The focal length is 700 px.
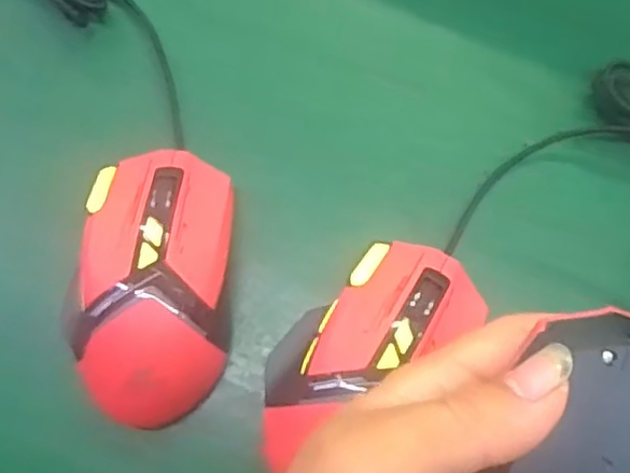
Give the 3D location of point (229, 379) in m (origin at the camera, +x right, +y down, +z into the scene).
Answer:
(-0.039, 0.066, 0.326)

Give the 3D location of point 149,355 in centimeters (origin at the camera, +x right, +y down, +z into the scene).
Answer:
(-6.8, 4.9, 29.1)

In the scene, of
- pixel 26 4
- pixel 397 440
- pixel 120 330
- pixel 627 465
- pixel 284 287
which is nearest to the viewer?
pixel 397 440

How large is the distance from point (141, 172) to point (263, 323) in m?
0.090

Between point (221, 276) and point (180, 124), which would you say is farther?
point (180, 124)

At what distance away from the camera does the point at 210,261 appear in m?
0.305

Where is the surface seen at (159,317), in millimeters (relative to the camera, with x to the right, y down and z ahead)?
(-64, 33, 292)

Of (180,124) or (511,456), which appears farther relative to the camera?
(180,124)

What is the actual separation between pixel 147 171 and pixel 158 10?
0.098 metres

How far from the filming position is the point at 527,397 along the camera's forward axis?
185 mm

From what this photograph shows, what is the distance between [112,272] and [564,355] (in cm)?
18.8

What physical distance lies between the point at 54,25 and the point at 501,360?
28.9cm

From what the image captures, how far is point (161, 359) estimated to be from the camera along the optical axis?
0.964ft

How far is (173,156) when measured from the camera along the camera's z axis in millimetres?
330

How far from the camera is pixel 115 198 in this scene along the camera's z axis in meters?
0.315

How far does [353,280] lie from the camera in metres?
0.299

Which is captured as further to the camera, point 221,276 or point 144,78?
point 144,78

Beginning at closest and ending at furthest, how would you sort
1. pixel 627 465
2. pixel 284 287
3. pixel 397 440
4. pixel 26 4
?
pixel 397 440
pixel 627 465
pixel 284 287
pixel 26 4

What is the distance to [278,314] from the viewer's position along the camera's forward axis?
1.087 ft

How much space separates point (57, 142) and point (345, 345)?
18.8 cm

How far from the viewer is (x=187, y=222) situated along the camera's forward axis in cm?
30.9

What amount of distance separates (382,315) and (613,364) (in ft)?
0.364

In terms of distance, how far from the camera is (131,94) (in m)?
0.361
